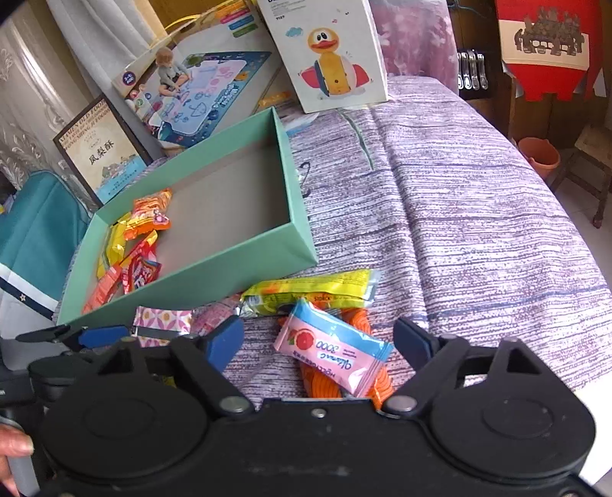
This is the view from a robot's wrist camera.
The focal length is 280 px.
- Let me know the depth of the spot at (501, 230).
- 22.1 cm
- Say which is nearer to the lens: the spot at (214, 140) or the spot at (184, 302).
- The spot at (184, 302)
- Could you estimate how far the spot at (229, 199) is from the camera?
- 34.7 cm
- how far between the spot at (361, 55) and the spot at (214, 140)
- 24.3 cm
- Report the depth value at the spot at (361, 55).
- 32.5 cm
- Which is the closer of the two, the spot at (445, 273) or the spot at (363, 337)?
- The spot at (363, 337)
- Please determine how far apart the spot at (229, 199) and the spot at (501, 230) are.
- 31.1 cm
